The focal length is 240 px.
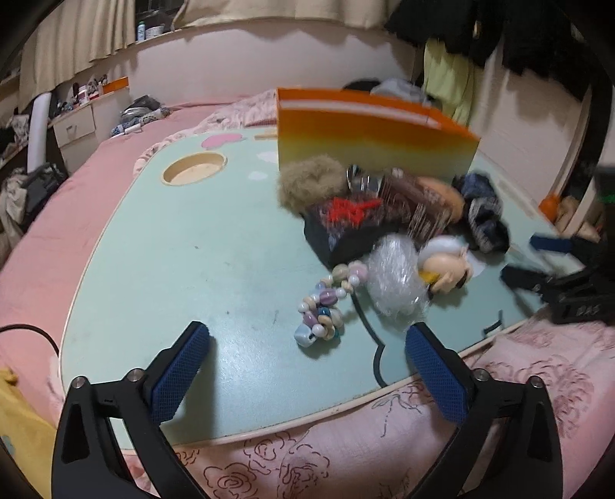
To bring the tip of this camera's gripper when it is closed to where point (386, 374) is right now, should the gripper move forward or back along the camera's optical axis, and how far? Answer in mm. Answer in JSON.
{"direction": "back", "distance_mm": 27}

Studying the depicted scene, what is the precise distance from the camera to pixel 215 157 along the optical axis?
9.54 inches

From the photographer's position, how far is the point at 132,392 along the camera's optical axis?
53 millimetres

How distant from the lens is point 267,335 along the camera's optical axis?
0.12 metres

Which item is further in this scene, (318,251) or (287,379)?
(318,251)

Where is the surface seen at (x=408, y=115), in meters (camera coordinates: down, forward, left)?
(-0.213, 0.282, -0.148)

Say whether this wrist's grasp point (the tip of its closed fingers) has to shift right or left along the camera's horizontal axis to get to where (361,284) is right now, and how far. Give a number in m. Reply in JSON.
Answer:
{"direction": "right", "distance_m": 0.029}

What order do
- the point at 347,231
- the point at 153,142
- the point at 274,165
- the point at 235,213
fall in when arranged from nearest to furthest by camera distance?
1. the point at 347,231
2. the point at 235,213
3. the point at 274,165
4. the point at 153,142

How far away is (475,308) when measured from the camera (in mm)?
128

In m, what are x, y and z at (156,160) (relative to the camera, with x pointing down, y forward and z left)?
(-0.130, 0.245, 0.201)

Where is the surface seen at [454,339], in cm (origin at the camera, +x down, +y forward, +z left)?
(4.8, 11.5, -8.7)

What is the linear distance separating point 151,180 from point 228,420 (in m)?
0.25

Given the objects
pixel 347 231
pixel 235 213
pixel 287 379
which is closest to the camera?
pixel 287 379

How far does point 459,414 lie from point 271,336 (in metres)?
0.09

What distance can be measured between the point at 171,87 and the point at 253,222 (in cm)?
134.8

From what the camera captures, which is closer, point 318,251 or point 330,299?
point 330,299

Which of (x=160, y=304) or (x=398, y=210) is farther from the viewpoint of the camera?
(x=398, y=210)

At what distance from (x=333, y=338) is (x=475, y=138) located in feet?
0.90

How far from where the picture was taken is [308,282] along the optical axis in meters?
0.14

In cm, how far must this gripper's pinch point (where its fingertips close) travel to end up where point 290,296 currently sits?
1.7

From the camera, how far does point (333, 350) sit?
112mm

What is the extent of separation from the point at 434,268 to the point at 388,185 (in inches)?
2.59

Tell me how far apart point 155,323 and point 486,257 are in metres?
0.25

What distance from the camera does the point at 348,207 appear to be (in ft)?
0.47

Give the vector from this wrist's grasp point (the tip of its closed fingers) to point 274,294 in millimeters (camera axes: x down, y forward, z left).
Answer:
(-14, 1, 19)

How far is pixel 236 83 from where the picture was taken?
1001 mm

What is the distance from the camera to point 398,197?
0.497 feet
